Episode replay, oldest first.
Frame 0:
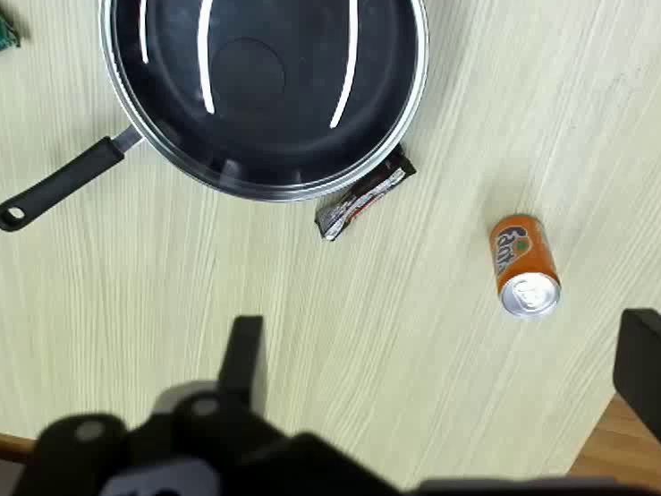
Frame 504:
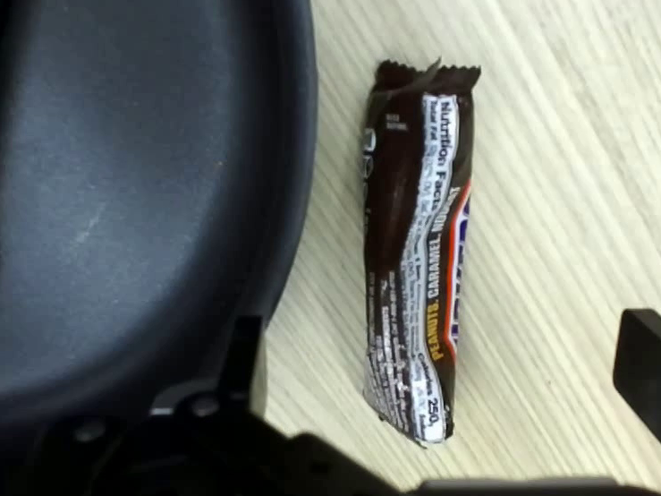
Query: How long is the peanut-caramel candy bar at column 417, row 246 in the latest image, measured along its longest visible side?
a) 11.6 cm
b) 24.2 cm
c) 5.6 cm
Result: a
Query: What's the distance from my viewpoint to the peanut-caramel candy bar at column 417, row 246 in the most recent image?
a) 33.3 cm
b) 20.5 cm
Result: b
